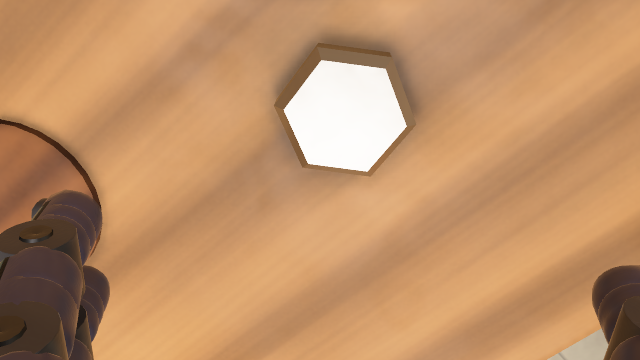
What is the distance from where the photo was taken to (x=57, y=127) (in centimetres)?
20.2

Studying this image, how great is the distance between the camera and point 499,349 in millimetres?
237

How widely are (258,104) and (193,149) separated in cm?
3.3

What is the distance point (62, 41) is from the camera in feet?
0.620

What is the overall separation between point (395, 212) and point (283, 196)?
46 mm

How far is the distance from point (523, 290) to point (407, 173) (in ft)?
0.251

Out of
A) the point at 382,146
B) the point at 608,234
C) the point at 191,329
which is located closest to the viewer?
the point at 382,146

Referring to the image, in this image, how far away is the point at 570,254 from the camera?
0.708 feet

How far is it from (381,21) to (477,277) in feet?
0.380

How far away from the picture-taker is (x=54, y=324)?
57mm

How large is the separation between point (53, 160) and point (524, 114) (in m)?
0.182

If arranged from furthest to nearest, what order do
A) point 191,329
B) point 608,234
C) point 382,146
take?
point 191,329 → point 608,234 → point 382,146

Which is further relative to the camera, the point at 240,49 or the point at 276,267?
the point at 276,267

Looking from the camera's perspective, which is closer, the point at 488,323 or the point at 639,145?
the point at 639,145

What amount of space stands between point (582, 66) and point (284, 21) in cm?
10.9

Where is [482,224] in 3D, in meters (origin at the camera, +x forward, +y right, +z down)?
(0.212, 0.067, 0.018)

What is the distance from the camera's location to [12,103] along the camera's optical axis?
7.84 inches

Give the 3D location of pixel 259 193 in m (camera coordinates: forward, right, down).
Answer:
(0.210, -0.025, 0.006)

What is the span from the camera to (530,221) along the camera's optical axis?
0.211 m

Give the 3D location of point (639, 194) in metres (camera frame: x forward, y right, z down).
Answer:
(0.204, 0.127, 0.006)

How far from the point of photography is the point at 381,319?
9.17 inches

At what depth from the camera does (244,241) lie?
0.219 metres

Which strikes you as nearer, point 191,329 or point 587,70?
point 587,70
